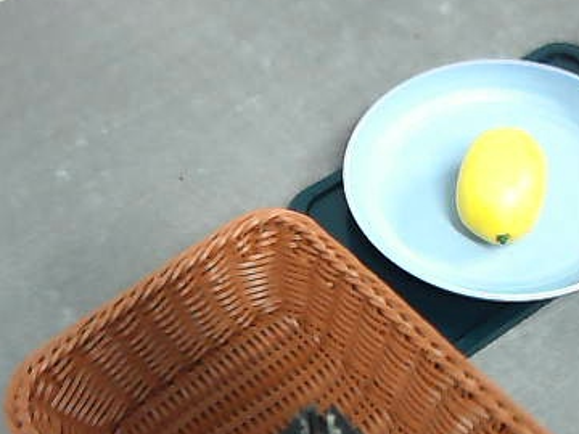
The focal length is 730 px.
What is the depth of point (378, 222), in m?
0.482
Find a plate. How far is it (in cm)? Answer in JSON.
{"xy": [412, 156], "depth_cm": 51.7}
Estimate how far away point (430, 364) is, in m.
0.373
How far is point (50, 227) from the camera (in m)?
0.517
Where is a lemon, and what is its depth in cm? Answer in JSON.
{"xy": [502, 184], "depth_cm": 43.8}
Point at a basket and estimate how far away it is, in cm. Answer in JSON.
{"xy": [229, 364], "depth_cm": 44.0}
